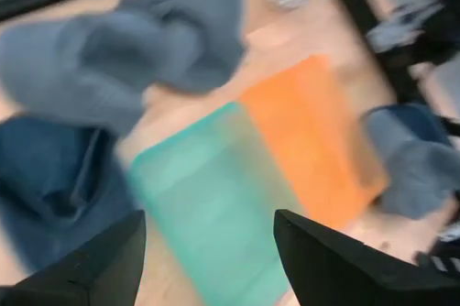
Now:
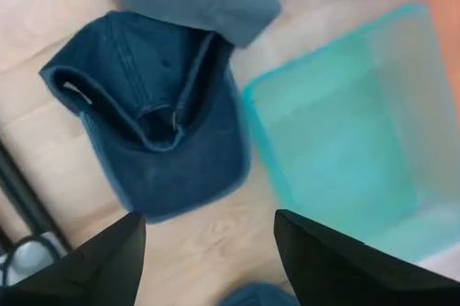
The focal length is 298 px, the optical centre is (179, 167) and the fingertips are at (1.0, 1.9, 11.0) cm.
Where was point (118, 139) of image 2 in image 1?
[23, 218]
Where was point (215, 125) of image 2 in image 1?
[111, 197]
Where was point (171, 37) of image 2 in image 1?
[67, 132]
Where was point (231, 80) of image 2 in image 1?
[118, 160]
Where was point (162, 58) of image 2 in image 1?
[60, 148]
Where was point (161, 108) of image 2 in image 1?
[62, 188]
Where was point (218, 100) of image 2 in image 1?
[111, 177]
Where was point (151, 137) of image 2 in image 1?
[56, 213]
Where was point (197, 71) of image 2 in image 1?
[91, 156]
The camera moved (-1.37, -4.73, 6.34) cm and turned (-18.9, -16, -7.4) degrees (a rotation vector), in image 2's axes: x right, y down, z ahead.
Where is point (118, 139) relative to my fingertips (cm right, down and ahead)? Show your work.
In image 1: (23, 218)
Lens distortion: small
Without the rotation = (23, 218) rotated by (18.9, 16, 7.4) degrees = (119, 105)
Disparity in y = 105 - 139 = -34 px
Pixels from centre = 105 - 167 = -62 px
Depth = (focal length · move down - pixels from centre · move ahead) / disparity = (298 · (-4.73) - (-62) · 6.34) / (-34) = (-1409.54 - (-393.08)) / (-34) = -1016.46 / (-34) = 29.9 cm
Right of the camera = (x - centre x) · depth / focal length = (118 - 179) · 29.9 / 298 = -6.1 cm
Down from the camera = (y - centre y) · depth / focal length = (139 - 167) · 29.9 / 298 = -2.8 cm
Offset = (right, down, depth) - fingertips = (-6.1, -2.8, 29.9) - (1.0, 1.9, 11.0) = (-7.1, -4.7, 18.9) cm
Between the fingers? no
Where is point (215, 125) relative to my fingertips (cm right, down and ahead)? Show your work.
In image 1: (111, 197)
Lens distortion: small
Without the rotation = (111, 197) rotated by (18.9, 16, 7.4) degrees = (198, 94)
Disparity in y = 94 - 125 = -31 px
Pixels from centre = 94 - 167 = -73 px
Depth = (focal length · move down - pixels from centre · move ahead) / disparity = (298 · (-4.73) - (-73) · 6.34) / (-31) = (-1409.54 - (-462.82)) / (-31) = -946.72 / (-31) = 30.5 cm
Right of the camera = (x - centre x) · depth / focal length = (215 - 179) · 30.5 / 298 = 3.7 cm
Down from the camera = (y - centre y) · depth / focal length = (125 - 167) · 30.5 / 298 = -4.3 cm
Offset = (right, down, depth) - fingertips = (3.7, -4.3, 30.5) - (1.0, 1.9, 11.0) = (2.7, -6.2, 19.5) cm
Between the fingers? no
